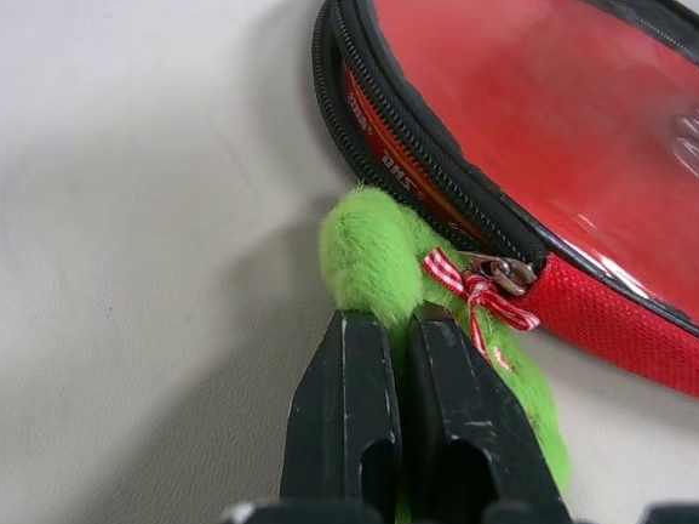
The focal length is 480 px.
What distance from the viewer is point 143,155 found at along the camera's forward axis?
126 mm

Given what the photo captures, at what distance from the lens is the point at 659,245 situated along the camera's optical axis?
0.437ft

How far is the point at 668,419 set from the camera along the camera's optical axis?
0.415ft

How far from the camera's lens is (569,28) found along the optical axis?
0.628 feet

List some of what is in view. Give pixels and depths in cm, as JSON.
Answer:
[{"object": "fuzzy green charm", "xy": [370, 252], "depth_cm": 9.2}]

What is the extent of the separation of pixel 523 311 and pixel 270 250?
0.062 metres

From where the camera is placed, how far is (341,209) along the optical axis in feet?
0.334

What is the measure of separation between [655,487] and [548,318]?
5.4 cm

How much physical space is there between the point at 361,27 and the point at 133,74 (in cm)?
6.8

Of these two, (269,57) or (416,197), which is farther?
(269,57)

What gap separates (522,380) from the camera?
0.326ft

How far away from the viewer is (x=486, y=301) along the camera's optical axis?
0.332ft

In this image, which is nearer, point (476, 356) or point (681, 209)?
point (476, 356)

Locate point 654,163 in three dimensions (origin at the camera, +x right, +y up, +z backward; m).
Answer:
(0.103, 0.033, -0.161)

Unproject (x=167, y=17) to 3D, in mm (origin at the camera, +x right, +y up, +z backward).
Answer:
(-60, 81, -157)

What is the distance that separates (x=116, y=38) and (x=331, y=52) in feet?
0.224

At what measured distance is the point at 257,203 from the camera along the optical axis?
0.417ft

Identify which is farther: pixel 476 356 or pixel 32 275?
pixel 32 275
